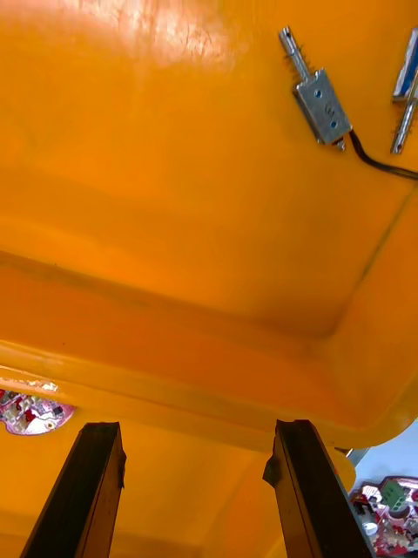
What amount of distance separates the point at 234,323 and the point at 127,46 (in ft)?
0.523

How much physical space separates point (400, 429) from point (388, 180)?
0.127 meters

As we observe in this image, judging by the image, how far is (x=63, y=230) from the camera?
0.197m

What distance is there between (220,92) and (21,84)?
0.320 ft

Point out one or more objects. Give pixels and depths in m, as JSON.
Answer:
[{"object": "bin", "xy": [174, 219], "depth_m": 0.193}]

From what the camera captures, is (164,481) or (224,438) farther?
(164,481)

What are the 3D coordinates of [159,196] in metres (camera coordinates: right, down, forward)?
(-0.022, -0.040, 0.188)

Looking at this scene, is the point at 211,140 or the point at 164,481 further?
the point at 164,481

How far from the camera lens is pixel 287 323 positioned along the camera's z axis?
8.69 inches

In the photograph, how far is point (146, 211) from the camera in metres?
0.192

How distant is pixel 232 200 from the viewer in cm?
18.8

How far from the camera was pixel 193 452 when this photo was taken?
275mm

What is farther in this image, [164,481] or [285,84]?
[164,481]

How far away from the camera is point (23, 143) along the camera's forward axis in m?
0.177

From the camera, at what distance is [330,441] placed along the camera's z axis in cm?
17.2

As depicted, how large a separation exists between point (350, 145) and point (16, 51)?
169 millimetres

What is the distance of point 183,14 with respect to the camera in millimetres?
152

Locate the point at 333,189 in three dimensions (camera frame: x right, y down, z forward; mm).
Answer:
(71, -44, 184)
